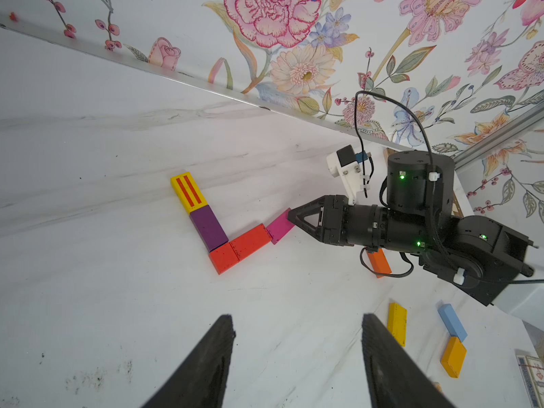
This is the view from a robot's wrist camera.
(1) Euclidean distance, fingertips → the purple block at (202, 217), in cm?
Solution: Around 27.2 cm, I'd say.
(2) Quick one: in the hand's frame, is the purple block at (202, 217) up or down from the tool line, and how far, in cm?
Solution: For the arm to point straight at the purple block at (202, 217), its up/down shift in the gripper's own frame is 8.2 cm down.
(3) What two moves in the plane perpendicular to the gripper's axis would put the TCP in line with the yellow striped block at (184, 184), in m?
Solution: Go 0.168 m to the left and 0.047 m down.
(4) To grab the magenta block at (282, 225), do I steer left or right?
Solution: Should be left.
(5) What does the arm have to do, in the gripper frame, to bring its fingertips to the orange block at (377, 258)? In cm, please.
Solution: Measured from the fingertips in the tool frame, the orange block at (377, 258) lies 15.1 cm to the right, 20.4 cm down and 27.9 cm forward.
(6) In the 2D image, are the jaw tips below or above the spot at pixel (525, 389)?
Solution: The jaw tips appear above the spot at pixel (525, 389) in the 2D image.
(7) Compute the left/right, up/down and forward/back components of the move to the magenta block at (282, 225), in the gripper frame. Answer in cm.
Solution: Measured from the fingertips in the tool frame, the magenta block at (282, 225) lies 2.7 cm to the left, 12.1 cm down and 25.8 cm forward.
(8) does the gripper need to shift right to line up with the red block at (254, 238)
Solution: no
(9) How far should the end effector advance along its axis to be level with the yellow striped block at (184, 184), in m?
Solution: 0.247 m along the approach axis.
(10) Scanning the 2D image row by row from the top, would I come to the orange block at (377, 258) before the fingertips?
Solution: Yes.
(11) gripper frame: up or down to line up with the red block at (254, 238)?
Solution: In the gripper's own frame, the vertical direction toward the red block at (254, 238) is down.
